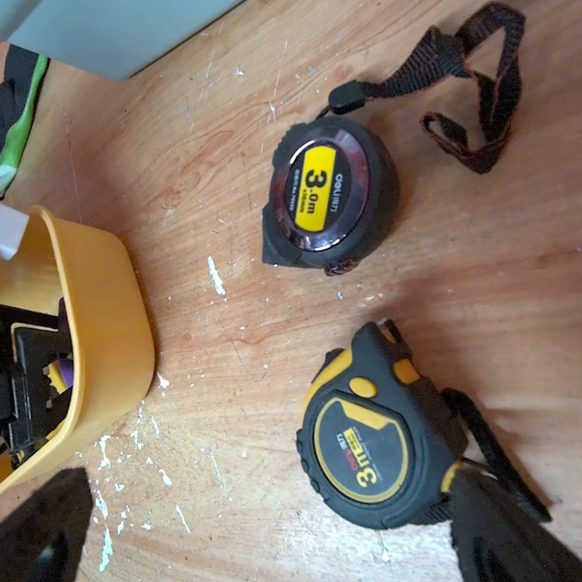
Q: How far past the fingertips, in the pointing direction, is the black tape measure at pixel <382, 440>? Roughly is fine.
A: Roughly 4 cm.
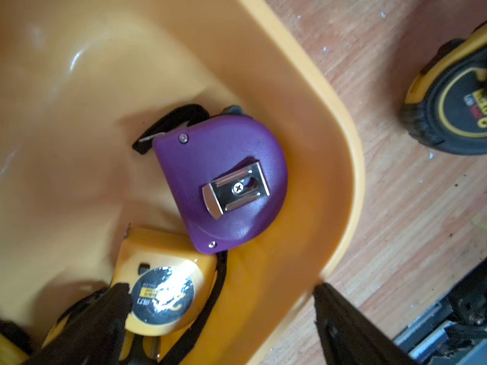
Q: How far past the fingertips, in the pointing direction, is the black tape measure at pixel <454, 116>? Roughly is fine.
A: Roughly 7 cm.
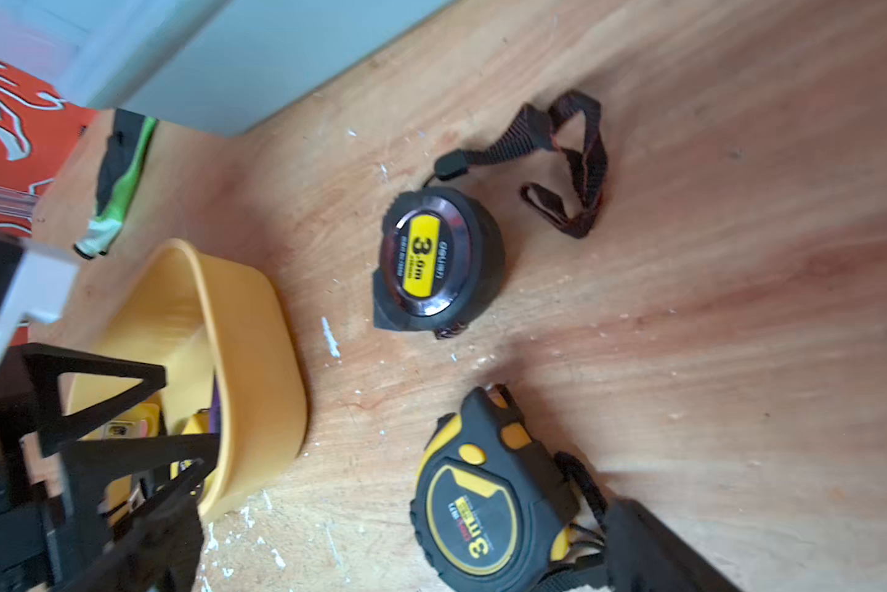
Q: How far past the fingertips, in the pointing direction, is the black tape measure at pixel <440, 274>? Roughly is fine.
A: Roughly 10 cm.
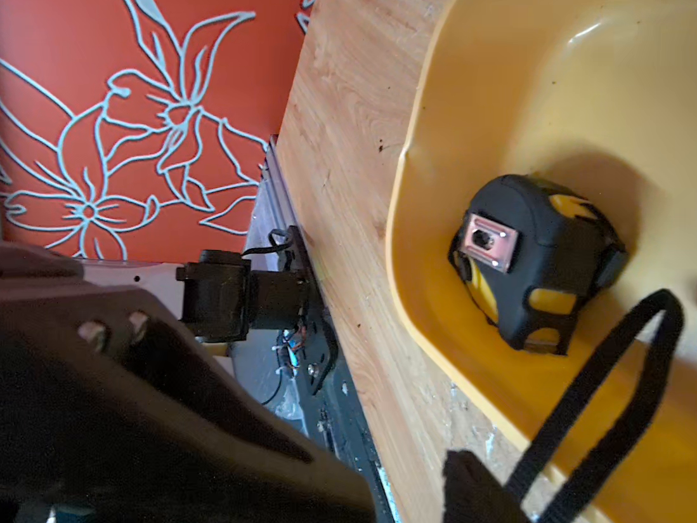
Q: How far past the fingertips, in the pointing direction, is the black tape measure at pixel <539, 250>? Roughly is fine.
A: Roughly 9 cm.
